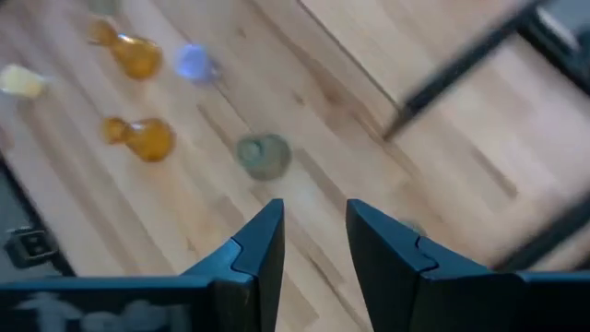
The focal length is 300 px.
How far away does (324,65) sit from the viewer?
43.1 cm

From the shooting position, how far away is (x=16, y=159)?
19.69 inches

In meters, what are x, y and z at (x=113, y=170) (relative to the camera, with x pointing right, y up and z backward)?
(-0.284, -0.007, -0.471)

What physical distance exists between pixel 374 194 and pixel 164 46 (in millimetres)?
396

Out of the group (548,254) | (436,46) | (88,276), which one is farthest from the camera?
(88,276)

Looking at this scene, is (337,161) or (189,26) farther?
(189,26)

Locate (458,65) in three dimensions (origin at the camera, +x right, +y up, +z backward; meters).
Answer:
(0.130, 0.079, -0.232)

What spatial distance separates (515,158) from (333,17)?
0.989 ft

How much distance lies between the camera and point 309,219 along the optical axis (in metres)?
0.419

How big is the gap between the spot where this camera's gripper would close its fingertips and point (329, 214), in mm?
313

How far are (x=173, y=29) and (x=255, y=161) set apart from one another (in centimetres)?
25.3

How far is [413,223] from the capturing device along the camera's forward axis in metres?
0.399

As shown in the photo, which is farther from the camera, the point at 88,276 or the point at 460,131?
the point at 88,276

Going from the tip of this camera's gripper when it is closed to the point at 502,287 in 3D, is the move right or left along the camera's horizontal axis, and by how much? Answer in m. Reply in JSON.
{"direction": "right", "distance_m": 0.018}

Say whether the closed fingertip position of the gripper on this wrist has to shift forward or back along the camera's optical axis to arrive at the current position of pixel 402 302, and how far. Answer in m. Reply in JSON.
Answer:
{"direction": "back", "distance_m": 0.042}

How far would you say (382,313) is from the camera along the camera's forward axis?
0.077 m

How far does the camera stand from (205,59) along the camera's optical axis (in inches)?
16.74

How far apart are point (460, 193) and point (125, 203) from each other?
1.603ft

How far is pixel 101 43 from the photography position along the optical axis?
397 mm

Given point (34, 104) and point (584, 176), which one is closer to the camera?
point (584, 176)

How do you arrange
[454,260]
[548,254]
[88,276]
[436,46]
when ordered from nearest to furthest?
[454,260] < [436,46] < [548,254] < [88,276]

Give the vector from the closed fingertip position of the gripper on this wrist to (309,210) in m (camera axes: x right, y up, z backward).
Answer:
(0.014, -0.044, -0.311)

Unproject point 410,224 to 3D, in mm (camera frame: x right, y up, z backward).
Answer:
(159, -78, -399)

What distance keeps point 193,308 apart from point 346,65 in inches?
17.08

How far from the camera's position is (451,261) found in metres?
0.063

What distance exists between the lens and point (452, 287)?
0.165 ft

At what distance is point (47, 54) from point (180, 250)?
0.409m
